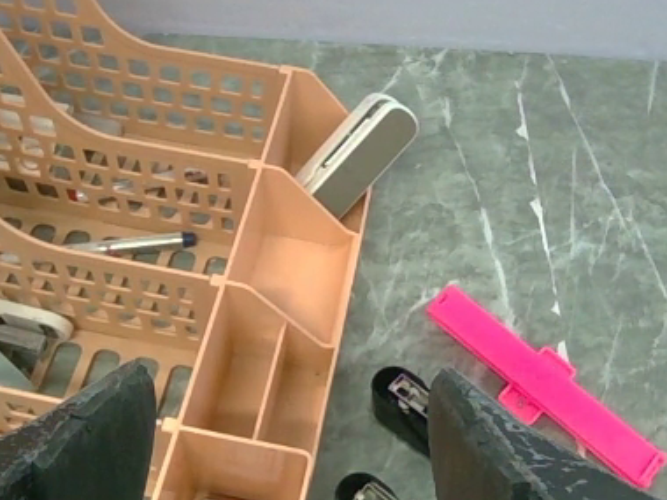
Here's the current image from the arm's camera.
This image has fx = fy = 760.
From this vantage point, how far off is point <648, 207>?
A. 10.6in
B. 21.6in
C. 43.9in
B.
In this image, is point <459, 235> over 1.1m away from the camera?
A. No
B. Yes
A.
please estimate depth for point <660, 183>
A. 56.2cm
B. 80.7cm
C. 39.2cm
A.
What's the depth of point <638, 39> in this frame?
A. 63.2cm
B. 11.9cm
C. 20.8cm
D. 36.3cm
A.
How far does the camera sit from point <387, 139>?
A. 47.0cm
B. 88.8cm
A.
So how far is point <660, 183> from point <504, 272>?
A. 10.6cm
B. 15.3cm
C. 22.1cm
B.
